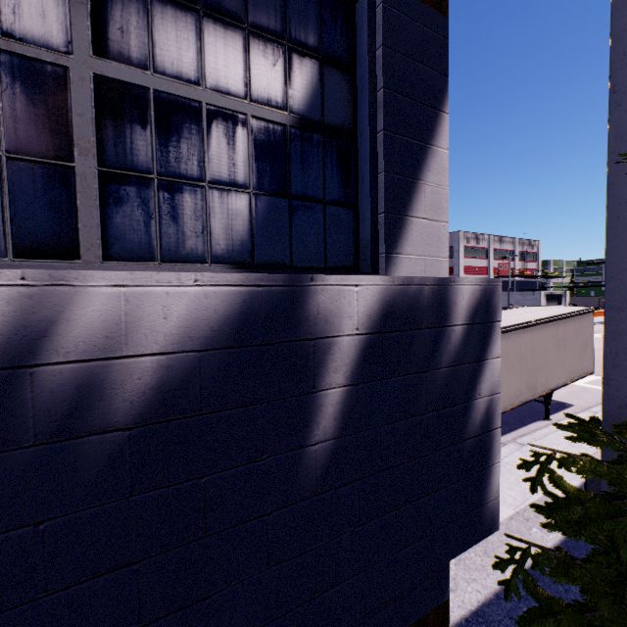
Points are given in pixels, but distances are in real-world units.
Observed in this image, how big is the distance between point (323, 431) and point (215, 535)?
0.51 meters

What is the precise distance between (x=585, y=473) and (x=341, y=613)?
4.52 feet

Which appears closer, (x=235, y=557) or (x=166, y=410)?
(x=166, y=410)

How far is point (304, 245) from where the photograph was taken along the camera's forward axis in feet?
5.12

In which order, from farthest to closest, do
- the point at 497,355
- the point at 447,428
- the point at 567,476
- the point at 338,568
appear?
the point at 567,476
the point at 497,355
the point at 447,428
the point at 338,568

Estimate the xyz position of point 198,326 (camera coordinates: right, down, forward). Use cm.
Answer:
(-37, 4, 101)

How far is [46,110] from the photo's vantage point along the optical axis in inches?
42.2

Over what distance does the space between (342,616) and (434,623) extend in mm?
1050

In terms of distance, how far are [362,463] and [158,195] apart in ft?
4.59

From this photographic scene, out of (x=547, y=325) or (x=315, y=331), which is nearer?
(x=315, y=331)

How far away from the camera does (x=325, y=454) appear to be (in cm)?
126

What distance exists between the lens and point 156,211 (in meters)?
1.24

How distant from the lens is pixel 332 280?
1.25 meters

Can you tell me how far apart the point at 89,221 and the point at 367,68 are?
1501 millimetres

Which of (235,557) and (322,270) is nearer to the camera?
(235,557)

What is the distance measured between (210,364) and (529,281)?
242 feet

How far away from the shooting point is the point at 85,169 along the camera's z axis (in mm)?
1129

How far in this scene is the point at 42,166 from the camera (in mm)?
1071

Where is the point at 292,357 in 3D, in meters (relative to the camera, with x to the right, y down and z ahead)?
(-0.08, 0.16, 1.18)

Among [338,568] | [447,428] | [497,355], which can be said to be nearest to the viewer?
[338,568]

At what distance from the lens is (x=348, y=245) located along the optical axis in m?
1.69

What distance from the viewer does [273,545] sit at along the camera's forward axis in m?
1.17

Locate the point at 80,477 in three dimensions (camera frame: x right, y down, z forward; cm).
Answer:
(-65, 46, 88)
